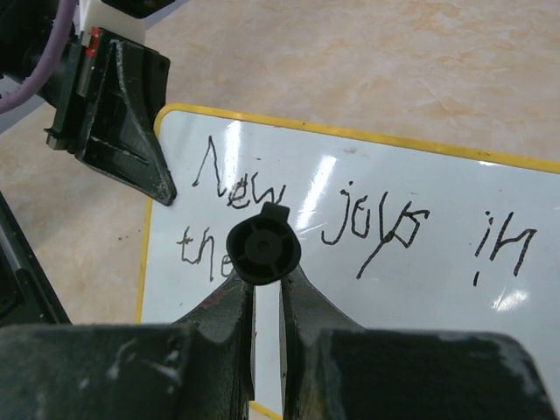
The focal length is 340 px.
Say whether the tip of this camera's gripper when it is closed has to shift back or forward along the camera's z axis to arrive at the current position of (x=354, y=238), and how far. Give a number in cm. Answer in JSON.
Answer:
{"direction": "forward", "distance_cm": 6.3}

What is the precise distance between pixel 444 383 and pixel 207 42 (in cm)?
64.3

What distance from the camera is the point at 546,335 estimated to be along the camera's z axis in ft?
0.565

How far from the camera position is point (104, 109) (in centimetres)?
27.3

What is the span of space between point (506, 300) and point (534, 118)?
273 millimetres

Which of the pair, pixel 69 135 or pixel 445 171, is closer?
pixel 445 171

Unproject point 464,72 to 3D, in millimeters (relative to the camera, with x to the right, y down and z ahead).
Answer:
(224, -171, 412)

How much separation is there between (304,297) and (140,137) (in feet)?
0.731

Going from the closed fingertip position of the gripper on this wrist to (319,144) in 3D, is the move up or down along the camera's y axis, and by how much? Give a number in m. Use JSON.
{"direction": "up", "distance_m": 0.063}

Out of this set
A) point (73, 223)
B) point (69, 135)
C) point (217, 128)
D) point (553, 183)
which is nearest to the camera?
point (553, 183)

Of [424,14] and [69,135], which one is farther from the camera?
[424,14]

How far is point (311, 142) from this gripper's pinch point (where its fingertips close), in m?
0.099

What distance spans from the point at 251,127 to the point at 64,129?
0.497ft

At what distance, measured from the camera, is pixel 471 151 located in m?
0.180

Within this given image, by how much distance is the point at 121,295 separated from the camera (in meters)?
0.360

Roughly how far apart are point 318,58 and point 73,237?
0.404m

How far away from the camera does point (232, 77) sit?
51.3 cm

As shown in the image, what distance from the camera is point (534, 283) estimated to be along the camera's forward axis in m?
0.173

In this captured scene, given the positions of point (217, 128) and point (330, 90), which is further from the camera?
point (330, 90)

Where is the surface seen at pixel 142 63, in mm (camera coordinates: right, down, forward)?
(-113, -123, 279)

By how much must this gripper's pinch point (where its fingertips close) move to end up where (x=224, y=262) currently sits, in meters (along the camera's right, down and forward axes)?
(-0.037, 0.016, 0.106)

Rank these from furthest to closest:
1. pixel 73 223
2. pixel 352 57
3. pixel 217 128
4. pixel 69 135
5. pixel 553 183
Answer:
pixel 352 57
pixel 73 223
pixel 69 135
pixel 217 128
pixel 553 183

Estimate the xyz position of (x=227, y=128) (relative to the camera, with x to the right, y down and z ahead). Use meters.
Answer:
(-0.038, -0.061, 0.246)

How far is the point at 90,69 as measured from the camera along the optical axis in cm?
25.8

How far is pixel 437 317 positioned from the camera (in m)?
0.194

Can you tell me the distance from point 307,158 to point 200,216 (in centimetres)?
9.6

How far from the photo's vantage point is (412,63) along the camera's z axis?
17.36 inches
